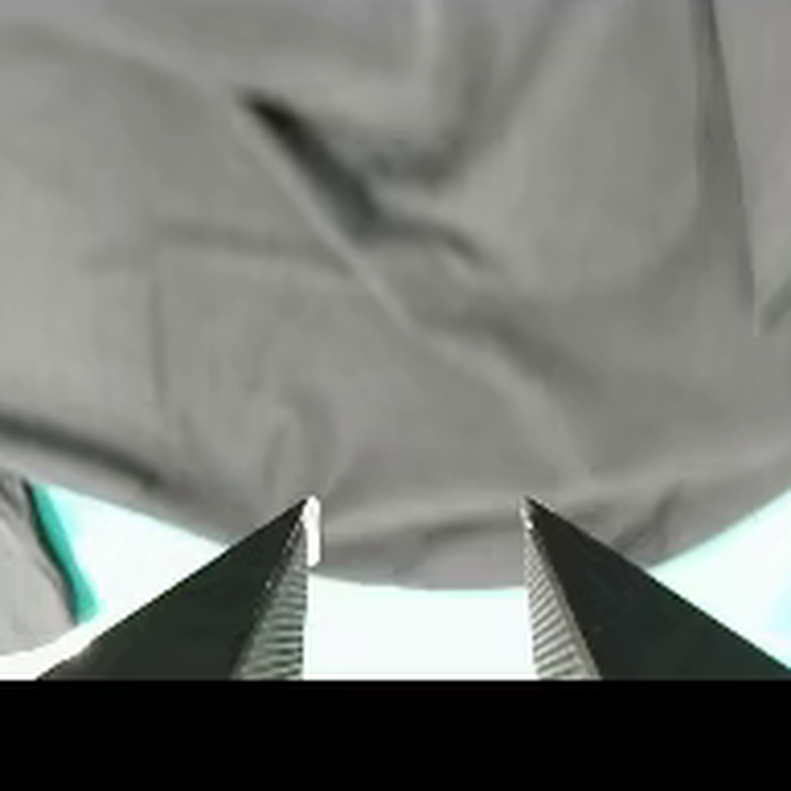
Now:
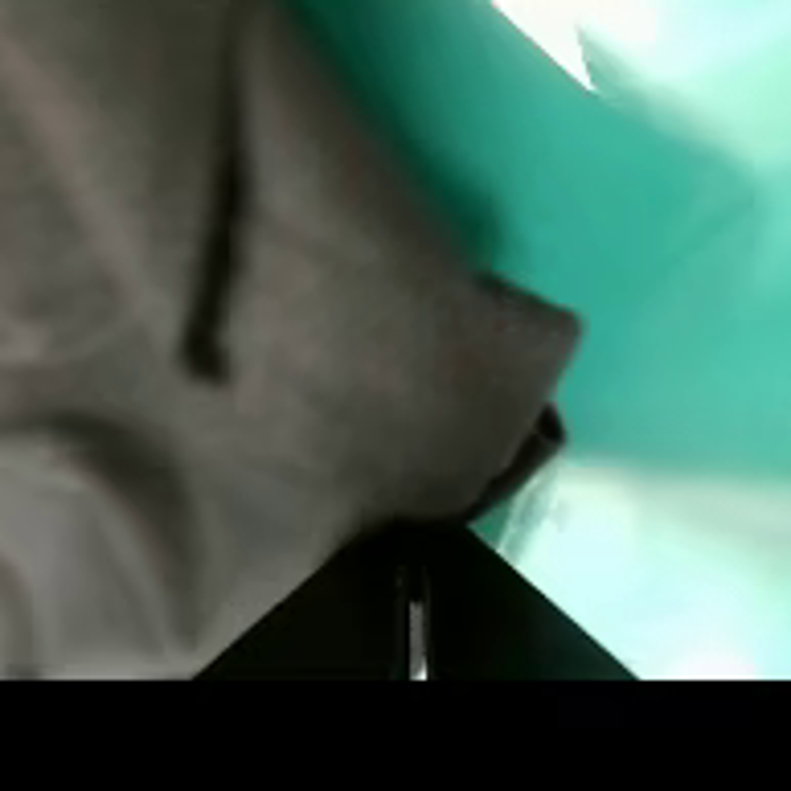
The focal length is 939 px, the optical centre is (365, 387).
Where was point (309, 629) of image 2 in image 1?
on the gripper
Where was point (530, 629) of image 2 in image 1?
on the gripper
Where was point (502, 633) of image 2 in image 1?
on the gripper
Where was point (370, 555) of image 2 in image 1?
on the gripper
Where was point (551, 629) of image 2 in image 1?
on the gripper
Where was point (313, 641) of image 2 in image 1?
on the gripper
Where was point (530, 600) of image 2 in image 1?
on the gripper
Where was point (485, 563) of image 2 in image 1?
on the gripper
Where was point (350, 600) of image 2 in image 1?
on the gripper
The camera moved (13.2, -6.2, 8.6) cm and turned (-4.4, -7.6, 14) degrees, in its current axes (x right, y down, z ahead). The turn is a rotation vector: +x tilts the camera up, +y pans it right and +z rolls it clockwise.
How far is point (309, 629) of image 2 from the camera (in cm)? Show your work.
Same point in image 1: it moves with the camera, so can't triangulate
Depth by eye ≈ 11.6 cm
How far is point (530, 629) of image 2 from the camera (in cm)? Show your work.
Same point in image 1: it moves with the camera, so can't triangulate
Depth by eye ≈ 11.4 cm
